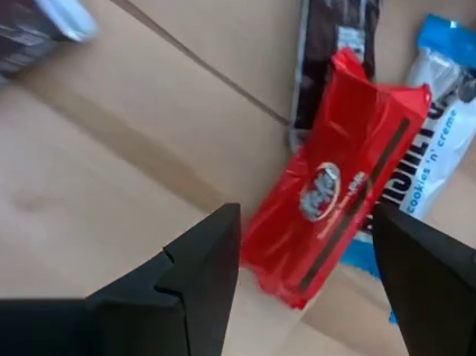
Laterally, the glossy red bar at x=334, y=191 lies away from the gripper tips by 6 millimetres to the right.
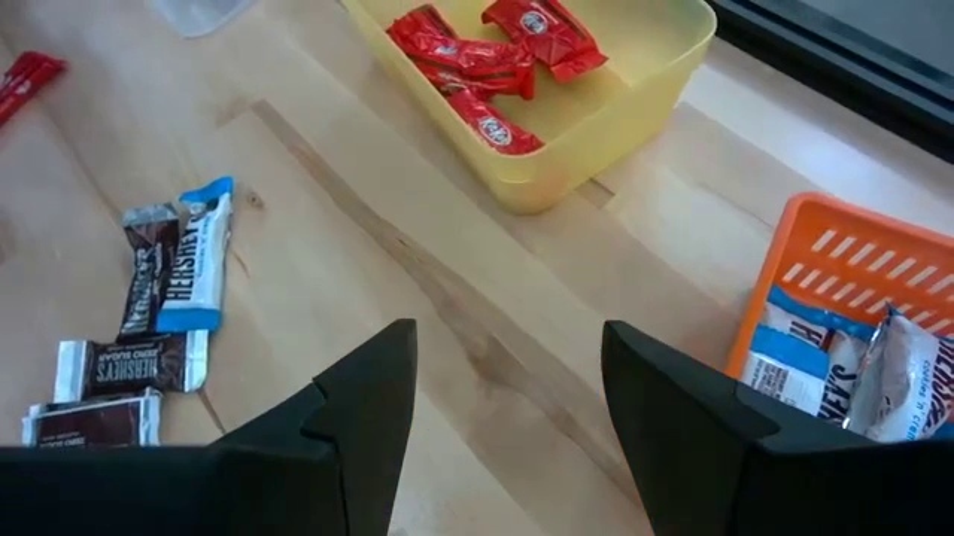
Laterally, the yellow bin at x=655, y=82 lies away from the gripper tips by 69 millimetres to the right.
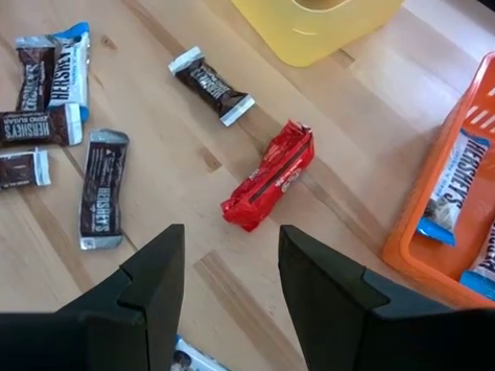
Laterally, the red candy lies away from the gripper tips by 30 millimetres to the right.
